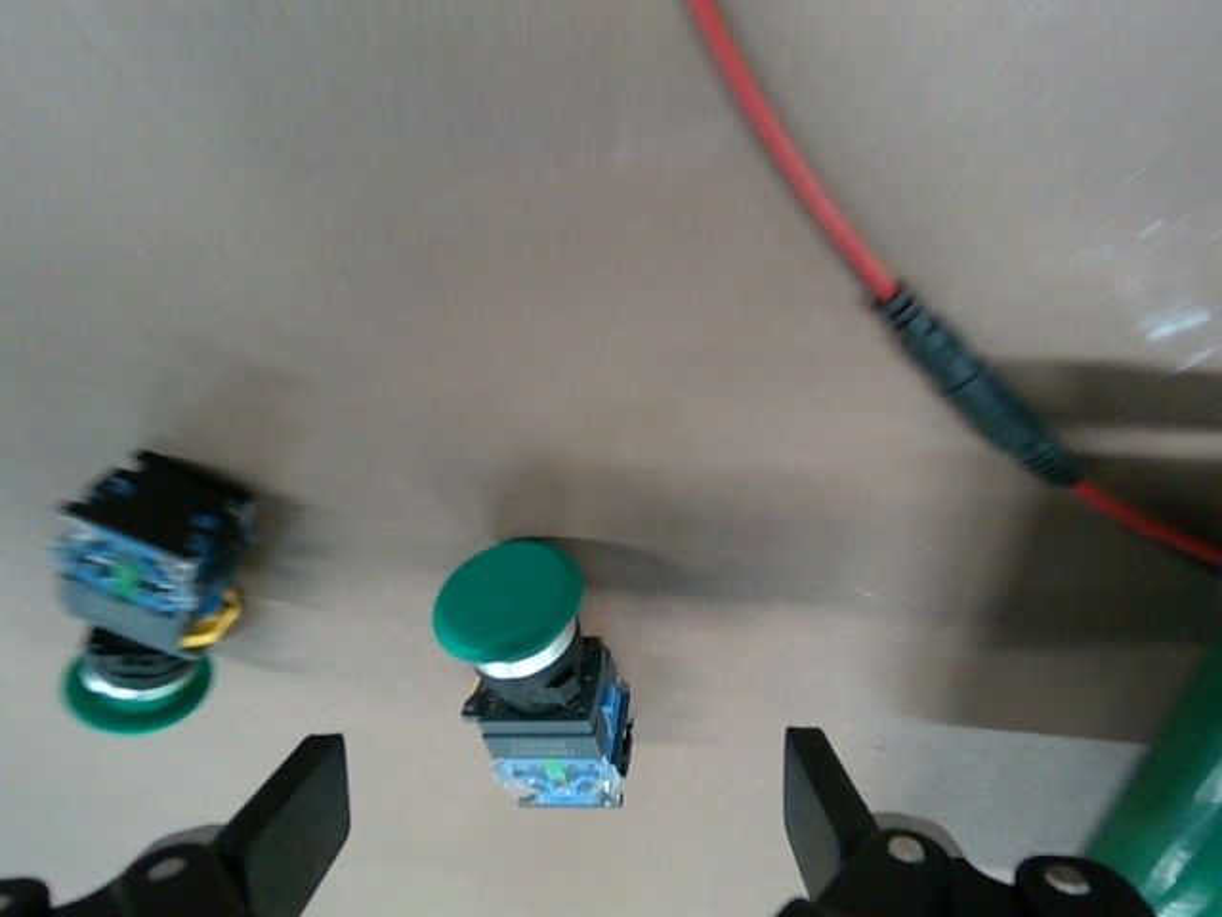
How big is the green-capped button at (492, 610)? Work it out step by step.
True size ≈ 3.9 cm
Edges: (437, 638), (577, 568)
Apparent size = √((577 − 437)² + (638 − 568)²) = 157 px
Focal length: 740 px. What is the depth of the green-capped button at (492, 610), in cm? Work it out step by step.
Distance from the camera = focal length × true size / apparent size = 740 × 3.9 / 157 = 18.4 cm
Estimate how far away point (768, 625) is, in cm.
20.3
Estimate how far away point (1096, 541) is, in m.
0.17
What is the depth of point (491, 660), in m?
0.18
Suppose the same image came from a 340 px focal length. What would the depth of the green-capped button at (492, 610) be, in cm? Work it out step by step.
Distance from the camera = focal length × true size / apparent size = 340 × 3.9 / 157 = 8.4 cm
